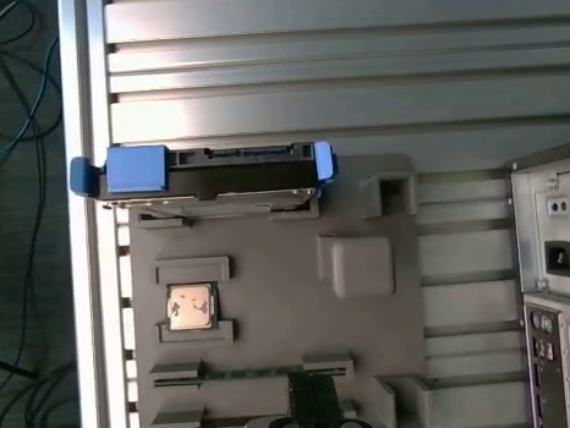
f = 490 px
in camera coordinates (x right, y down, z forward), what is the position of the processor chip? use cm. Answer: [-6.3, 6.8, 35.8]
